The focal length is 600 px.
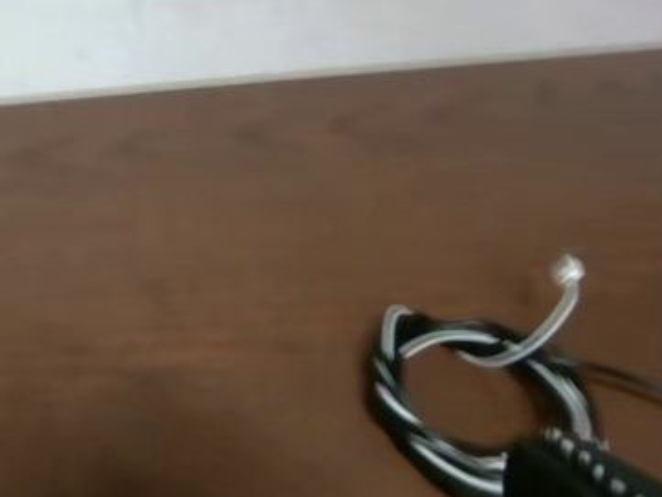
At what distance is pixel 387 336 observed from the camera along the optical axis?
358mm

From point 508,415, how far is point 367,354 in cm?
8.6

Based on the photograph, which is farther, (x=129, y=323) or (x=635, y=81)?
(x=635, y=81)

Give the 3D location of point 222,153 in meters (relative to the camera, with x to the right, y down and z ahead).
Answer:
(-0.096, -0.084, 0.518)

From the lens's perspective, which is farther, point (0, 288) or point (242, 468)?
point (0, 288)

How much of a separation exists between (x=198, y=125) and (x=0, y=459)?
1.141 ft

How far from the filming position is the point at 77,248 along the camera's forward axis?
406 millimetres

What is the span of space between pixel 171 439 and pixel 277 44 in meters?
0.430

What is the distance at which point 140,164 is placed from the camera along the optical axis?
1.611 feet

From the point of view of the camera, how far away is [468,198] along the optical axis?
512mm

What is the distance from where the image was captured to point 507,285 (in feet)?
1.451

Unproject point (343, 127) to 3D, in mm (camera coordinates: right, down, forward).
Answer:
(10, -114, 574)

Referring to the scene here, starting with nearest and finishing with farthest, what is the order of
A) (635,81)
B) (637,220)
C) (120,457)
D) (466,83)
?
(120,457) → (637,220) → (466,83) → (635,81)

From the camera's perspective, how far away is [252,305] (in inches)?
15.41

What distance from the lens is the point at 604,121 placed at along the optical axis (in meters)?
0.642

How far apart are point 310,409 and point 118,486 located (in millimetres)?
113

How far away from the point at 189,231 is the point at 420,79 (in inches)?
13.77

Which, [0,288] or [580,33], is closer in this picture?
[0,288]

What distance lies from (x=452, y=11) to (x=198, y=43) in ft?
0.905

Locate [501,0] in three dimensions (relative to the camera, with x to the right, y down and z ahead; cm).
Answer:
(18.0, -26.8, 68.0)

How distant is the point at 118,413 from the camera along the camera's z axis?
31.7 centimetres

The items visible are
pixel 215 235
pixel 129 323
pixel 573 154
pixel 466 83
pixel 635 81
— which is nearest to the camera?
pixel 129 323

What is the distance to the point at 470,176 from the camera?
53.8cm
